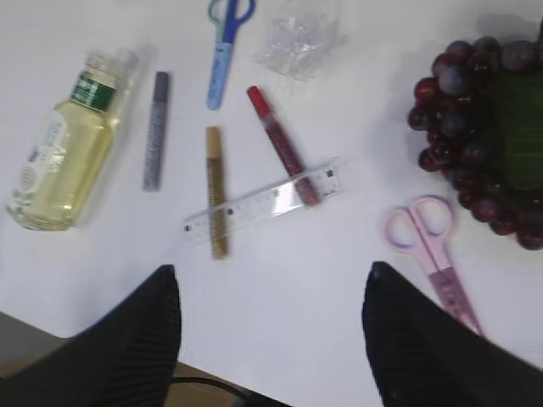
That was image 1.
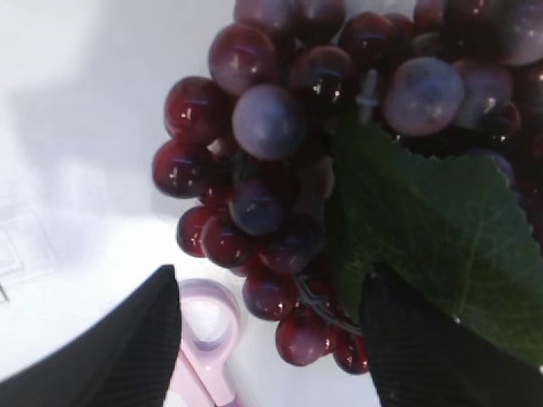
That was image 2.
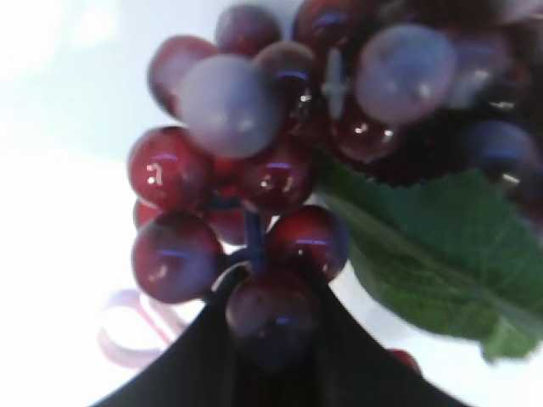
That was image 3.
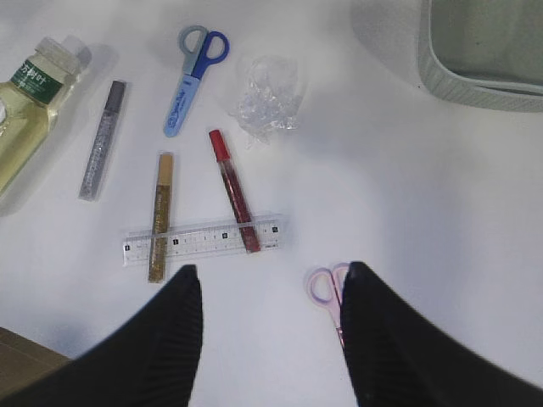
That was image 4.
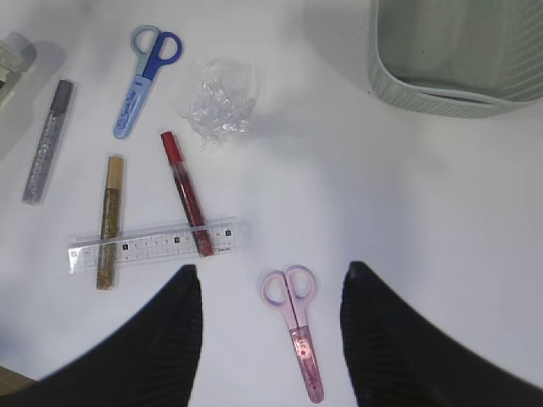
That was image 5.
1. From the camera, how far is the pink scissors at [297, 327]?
approx. 392 millimeters
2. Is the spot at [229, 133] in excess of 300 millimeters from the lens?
yes
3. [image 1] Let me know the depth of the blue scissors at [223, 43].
approx. 419 millimeters
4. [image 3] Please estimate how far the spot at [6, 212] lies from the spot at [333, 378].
approx. 125 millimeters
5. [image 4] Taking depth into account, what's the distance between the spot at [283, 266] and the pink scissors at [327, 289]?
approx. 47 millimeters
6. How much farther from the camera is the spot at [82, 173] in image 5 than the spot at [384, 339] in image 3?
253 millimeters
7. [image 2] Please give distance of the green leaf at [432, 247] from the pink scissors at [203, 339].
approx. 108 millimeters
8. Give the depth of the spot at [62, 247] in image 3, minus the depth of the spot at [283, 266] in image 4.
-262 millimeters
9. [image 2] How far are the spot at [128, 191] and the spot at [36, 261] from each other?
approx. 44 millimeters
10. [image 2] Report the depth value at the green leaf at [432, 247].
approx. 107 millimeters
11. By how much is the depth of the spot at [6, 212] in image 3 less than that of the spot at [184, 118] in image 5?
288 millimeters
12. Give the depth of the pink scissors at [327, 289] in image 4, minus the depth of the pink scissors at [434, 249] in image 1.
96 millimeters
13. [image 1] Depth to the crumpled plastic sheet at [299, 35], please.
approx. 385 millimeters
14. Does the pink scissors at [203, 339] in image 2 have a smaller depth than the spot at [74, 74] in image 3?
no
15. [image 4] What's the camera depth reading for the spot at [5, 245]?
approx. 457 millimeters
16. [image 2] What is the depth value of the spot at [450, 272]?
approx. 106 millimeters
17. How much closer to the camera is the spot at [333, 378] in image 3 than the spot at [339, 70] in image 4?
359 millimeters
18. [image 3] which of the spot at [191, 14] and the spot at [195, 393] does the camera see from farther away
the spot at [191, 14]
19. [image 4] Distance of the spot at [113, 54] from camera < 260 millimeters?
no
